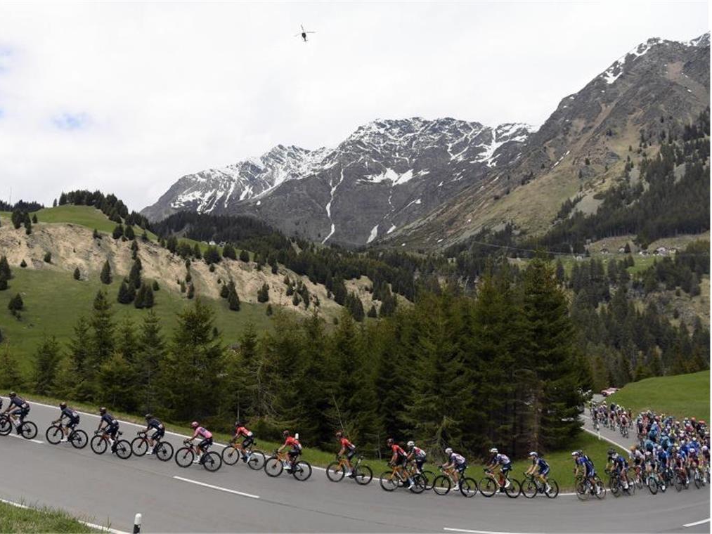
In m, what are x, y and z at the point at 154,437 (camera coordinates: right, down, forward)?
(-9.39, 7.95, 25.48)

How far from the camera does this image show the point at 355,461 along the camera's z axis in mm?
25747

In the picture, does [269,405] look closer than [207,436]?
No

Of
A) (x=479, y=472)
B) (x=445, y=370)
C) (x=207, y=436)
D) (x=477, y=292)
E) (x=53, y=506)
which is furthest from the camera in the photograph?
(x=477, y=292)

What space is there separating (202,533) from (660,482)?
2610cm

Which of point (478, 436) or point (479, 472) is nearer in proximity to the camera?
point (479, 472)

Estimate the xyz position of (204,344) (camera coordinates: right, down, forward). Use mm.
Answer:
(-13713, 7066, 49673)

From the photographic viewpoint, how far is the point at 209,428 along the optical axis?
4443 cm

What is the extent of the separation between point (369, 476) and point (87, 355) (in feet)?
138

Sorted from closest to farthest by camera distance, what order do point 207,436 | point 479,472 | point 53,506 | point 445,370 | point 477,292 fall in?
point 53,506 < point 207,436 < point 479,472 < point 445,370 < point 477,292

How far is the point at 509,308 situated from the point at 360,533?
96.3 ft

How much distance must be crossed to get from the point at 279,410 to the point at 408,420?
1083 centimetres

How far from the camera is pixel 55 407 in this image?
1369 inches

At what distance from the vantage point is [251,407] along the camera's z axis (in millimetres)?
47187

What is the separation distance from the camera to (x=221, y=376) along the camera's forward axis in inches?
1940

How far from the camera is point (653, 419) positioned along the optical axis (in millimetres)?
46043

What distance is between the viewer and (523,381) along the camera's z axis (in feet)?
145

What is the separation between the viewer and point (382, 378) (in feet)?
159

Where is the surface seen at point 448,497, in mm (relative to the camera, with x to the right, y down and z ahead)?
(4211, 10454, 24869)

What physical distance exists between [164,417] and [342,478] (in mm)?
25950

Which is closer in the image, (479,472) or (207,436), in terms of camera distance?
(207,436)

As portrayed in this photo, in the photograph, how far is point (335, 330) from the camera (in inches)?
1859

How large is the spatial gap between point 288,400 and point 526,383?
63.2 ft
